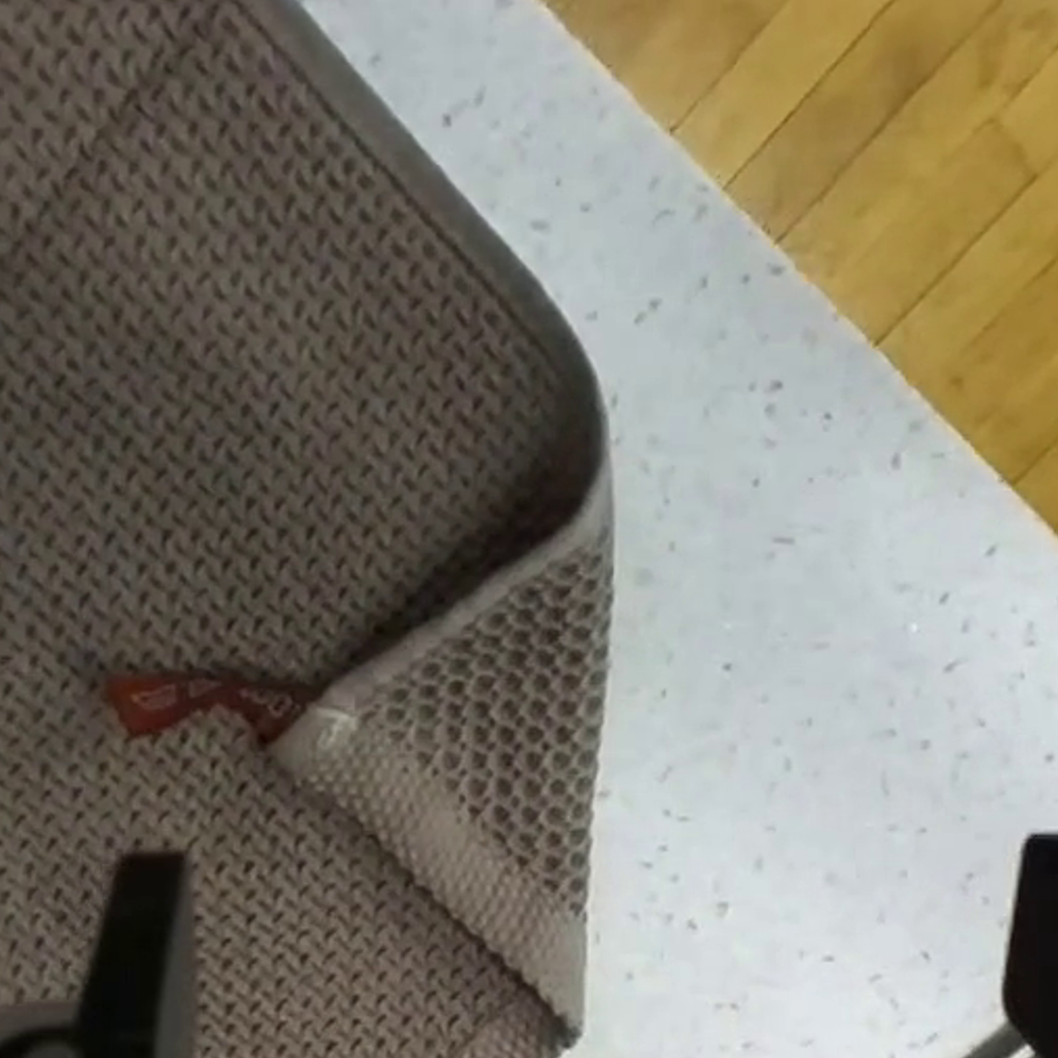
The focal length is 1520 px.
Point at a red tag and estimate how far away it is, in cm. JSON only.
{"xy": [159, 700], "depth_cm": 29.3}
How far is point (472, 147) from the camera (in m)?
0.270
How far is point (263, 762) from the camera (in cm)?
31.1
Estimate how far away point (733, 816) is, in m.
0.329
